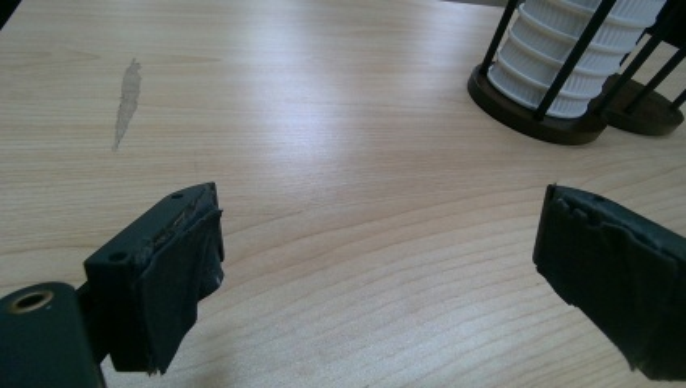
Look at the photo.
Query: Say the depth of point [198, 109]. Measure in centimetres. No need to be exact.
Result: Depth: 20 cm.
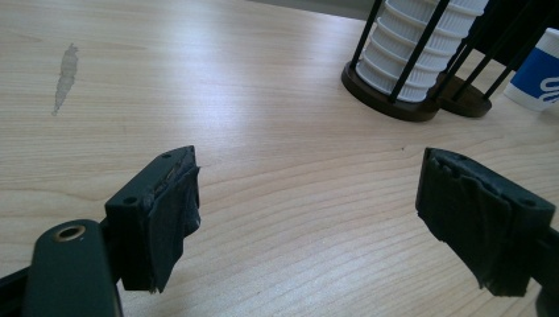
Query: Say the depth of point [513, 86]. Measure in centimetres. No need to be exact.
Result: Depth: 42 cm.
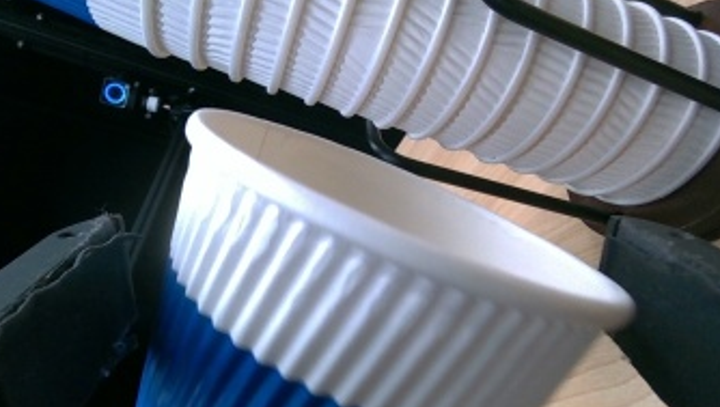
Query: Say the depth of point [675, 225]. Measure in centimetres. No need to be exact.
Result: Depth: 19 cm.
